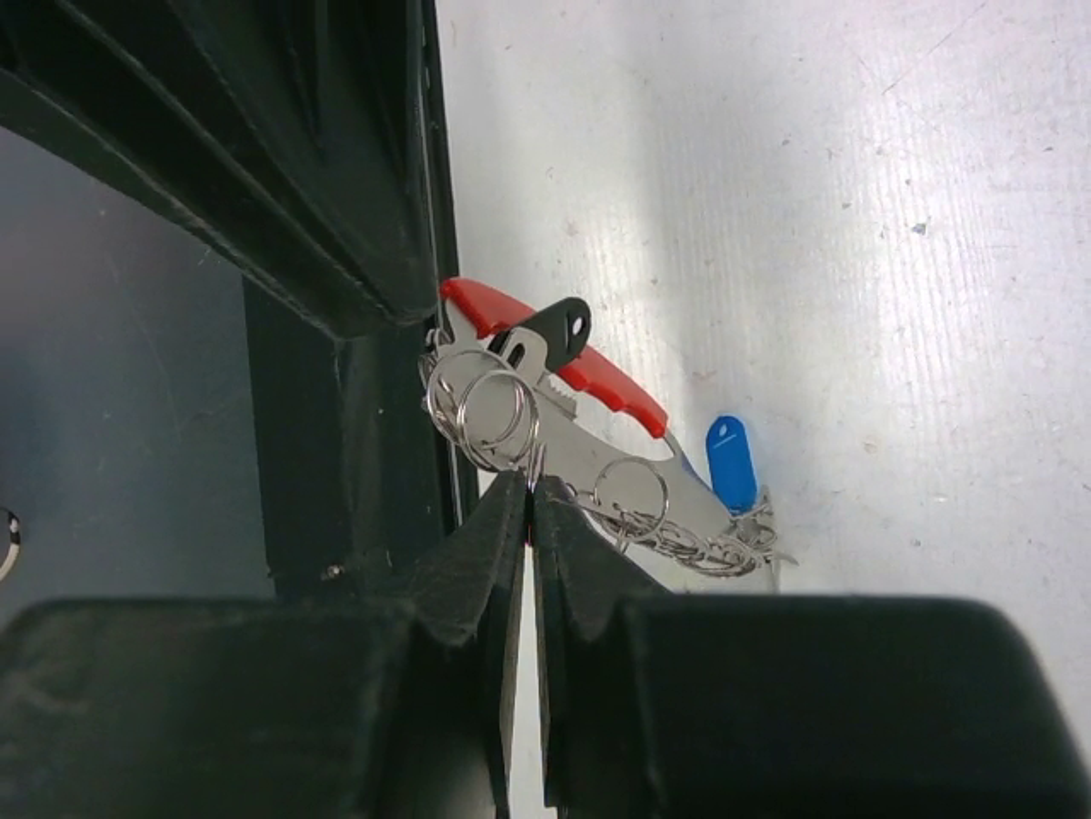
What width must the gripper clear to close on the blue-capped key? 0.7 inches.
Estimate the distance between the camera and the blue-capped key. 11.9 inches.
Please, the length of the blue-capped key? 1.8 inches.
